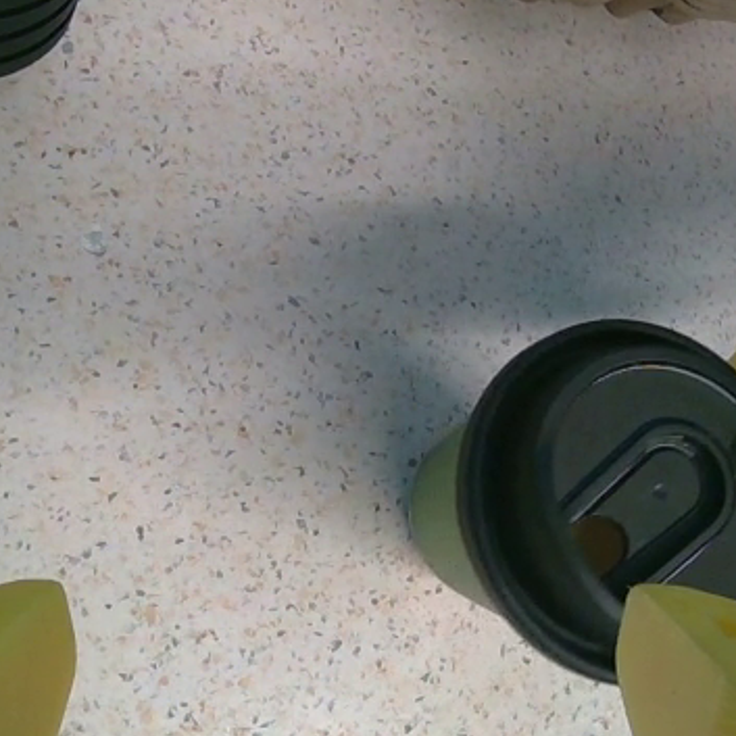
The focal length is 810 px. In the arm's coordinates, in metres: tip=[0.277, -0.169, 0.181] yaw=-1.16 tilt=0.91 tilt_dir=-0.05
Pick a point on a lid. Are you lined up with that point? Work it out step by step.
Lid: at (622, 457)
Spot straight below the gripper: (60, 598)
Error right in the picture ≈ 0.114 m
Error up in the picture ≈ 0.036 m
Picture right, in the arm's axes = (cos(yaw), sin(yaw)) = (cos(-1.16), sin(-1.16)) = (0.399, -0.917)
Picture up, in the arm's axes = (-sin(yaw), cos(yaw)) = (0.917, 0.399)
Move = error right * picture right + error up * picture up = 0.114 * (0.399, -0.917) + 0.036 * (0.917, 0.399) = (0.078, -0.090) m
Target = tip + move = (0.277, -0.169) + (0.078, -0.090) = (0.355, -0.259) m
Length of the move = sqrt(0.078^2 + (-0.090)^2) = 0.119 m
Lined up (within 0.02 m)? 0.119 >= 0.02, so no
